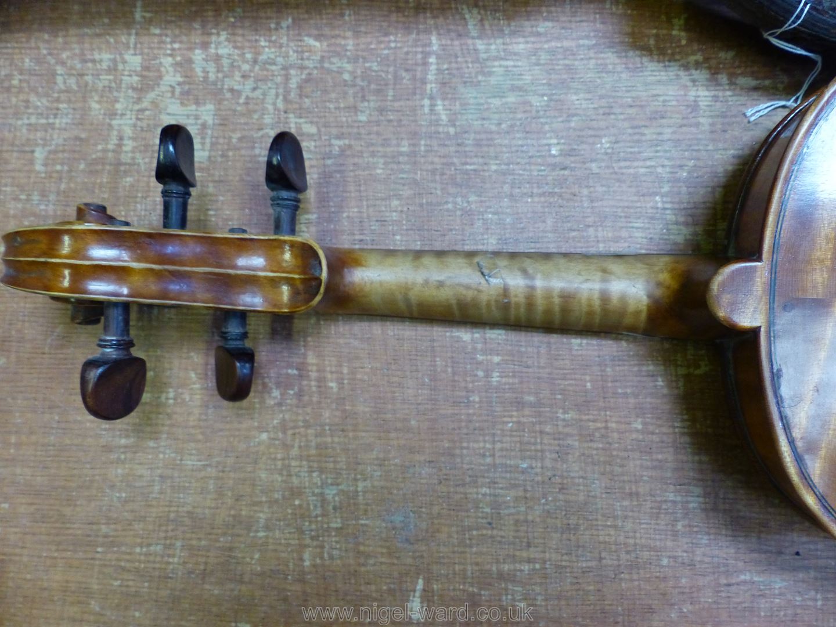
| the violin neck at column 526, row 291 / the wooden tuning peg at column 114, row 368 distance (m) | 0.129 |
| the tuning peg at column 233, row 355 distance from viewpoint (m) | 0.220 |
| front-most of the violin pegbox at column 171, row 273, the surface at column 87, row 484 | violin pegbox at column 171, row 273 |
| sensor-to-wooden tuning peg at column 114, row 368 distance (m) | 0.215 |
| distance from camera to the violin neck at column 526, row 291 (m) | 0.226 |
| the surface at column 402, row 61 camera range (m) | 0.256 |
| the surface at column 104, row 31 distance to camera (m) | 0.268 |
